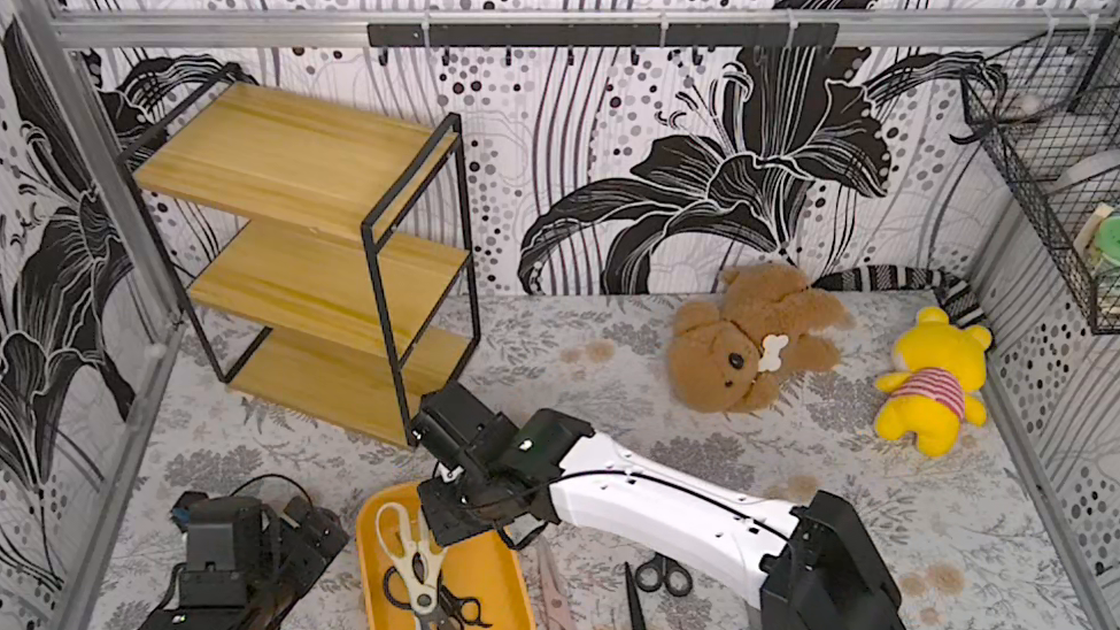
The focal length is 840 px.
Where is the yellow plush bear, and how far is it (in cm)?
(937, 382), 102.8 cm
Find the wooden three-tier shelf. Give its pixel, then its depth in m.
(308, 255), 1.044 m
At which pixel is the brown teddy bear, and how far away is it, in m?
(731, 356), 1.032 m
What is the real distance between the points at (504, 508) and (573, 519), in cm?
5.7
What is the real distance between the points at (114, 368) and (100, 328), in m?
0.065
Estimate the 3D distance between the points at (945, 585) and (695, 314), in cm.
43.3
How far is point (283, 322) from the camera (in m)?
0.963
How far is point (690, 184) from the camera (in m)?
1.126
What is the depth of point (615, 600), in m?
0.940
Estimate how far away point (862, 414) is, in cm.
110.1
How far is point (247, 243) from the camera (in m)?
1.074
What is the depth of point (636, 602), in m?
0.937
